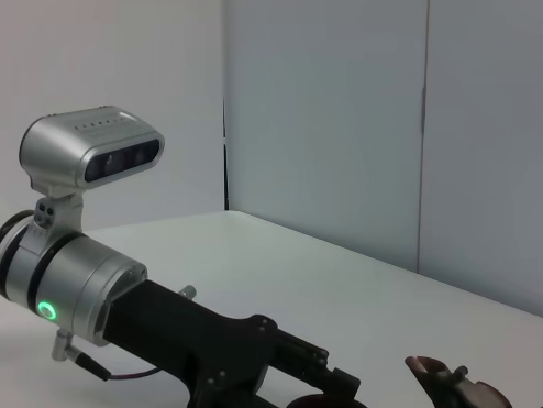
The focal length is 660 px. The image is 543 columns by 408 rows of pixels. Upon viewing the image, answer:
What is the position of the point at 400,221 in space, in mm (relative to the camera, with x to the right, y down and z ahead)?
(144, 20, 745)

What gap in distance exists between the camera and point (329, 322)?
591 millimetres

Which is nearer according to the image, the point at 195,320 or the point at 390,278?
the point at 195,320

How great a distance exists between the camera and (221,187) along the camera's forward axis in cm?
102.0

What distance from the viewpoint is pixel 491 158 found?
636 millimetres

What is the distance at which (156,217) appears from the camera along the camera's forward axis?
966mm

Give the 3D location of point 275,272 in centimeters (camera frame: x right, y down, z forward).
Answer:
(0.4, 7.5, 73.3)

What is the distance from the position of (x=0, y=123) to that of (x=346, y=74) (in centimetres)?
42.4

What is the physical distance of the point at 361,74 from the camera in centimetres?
76.1

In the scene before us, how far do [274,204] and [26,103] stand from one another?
0.35m

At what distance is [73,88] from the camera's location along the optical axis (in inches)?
33.89

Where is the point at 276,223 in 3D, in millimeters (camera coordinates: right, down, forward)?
(7, 28, 940)

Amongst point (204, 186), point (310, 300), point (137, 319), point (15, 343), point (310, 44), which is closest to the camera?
point (137, 319)

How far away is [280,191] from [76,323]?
555 mm

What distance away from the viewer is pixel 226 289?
0.68 metres

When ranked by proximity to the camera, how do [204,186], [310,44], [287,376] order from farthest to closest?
[204,186], [310,44], [287,376]

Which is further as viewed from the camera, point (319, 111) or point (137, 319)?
point (319, 111)

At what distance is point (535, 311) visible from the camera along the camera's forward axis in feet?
2.04

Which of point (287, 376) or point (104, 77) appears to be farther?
point (104, 77)

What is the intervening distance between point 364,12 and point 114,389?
19.14 inches

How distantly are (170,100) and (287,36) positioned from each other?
0.20 metres

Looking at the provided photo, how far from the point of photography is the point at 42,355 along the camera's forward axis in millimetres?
525

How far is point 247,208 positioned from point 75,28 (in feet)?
1.13
